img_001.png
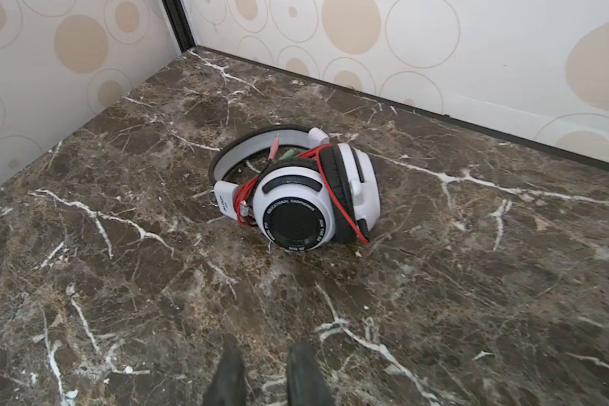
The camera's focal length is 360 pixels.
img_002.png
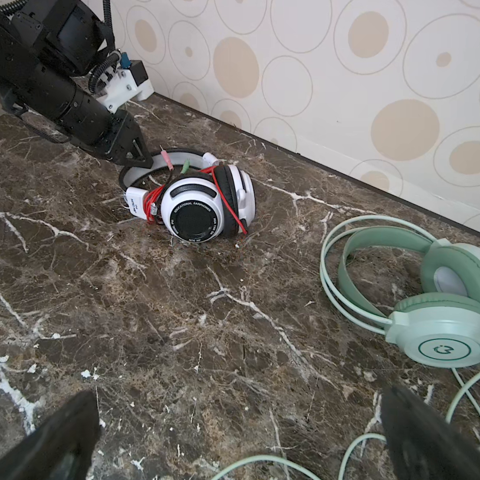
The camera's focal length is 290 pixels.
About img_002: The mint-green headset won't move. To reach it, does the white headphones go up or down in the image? down
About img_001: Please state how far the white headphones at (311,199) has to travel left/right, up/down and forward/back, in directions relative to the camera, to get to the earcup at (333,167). right: 2 cm / up: 3 cm / forward: 0 cm
